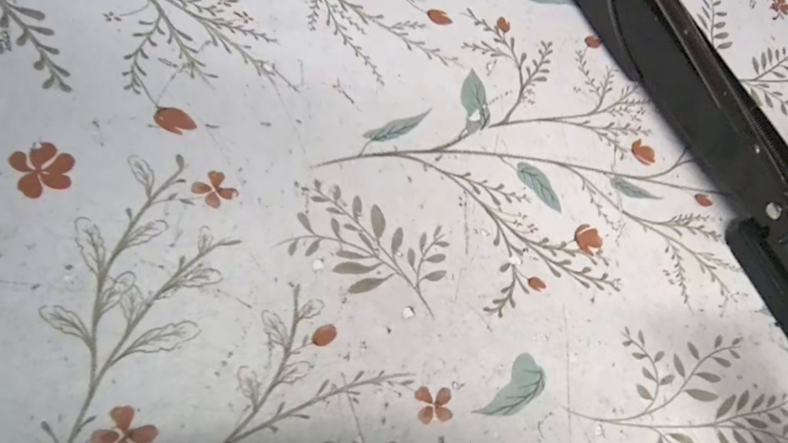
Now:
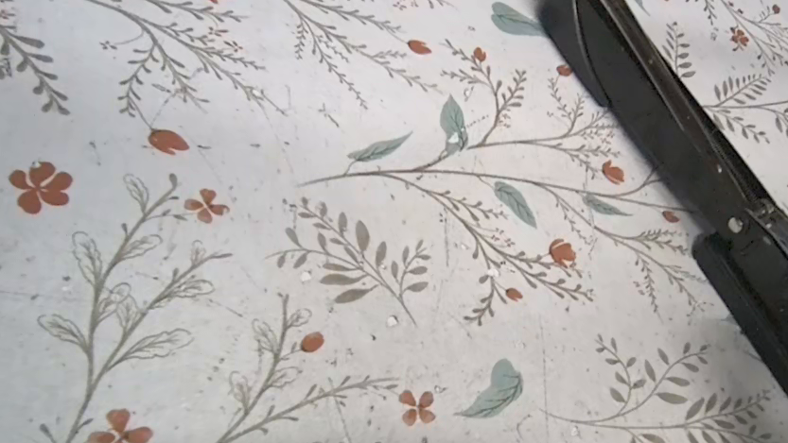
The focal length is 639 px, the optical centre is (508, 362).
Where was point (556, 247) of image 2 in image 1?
[582, 233]
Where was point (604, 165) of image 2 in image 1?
[634, 145]
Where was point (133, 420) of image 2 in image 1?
[138, 418]
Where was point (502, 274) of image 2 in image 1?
[525, 262]
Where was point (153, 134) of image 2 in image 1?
[159, 112]
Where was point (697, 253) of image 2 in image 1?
[731, 240]
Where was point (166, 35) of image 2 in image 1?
[173, 5]
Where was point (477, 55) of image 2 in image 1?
[500, 25]
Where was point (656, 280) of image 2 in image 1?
[687, 268]
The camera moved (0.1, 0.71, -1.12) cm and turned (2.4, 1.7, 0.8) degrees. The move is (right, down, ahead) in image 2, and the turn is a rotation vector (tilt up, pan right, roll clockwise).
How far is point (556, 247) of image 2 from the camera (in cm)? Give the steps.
In image 1: (582, 233)
Lens distortion: small, but non-square pixels can throw off triangulation
Depth by eye ≈ 25.5 cm
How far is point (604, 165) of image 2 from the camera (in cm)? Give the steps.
In image 1: (634, 145)
Lens distortion: small, but non-square pixels can throw off triangulation
Depth by eye ≈ 28.3 cm
